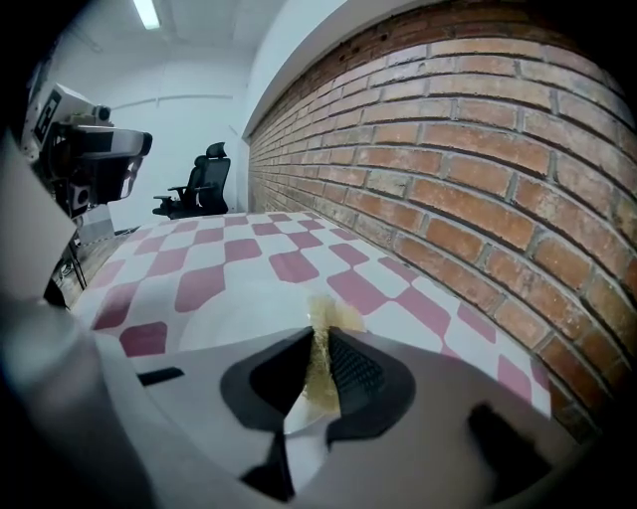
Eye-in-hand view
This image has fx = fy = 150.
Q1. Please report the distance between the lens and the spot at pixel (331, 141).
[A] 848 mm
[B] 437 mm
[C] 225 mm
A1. B

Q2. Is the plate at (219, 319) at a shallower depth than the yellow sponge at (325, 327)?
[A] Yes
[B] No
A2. B

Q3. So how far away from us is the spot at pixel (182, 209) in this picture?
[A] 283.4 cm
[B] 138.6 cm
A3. B

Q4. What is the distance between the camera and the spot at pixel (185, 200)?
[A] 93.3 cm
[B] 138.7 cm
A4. B

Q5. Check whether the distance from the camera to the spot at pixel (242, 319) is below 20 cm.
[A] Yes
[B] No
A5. A

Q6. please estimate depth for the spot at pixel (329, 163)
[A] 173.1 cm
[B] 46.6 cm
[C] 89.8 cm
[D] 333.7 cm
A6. B

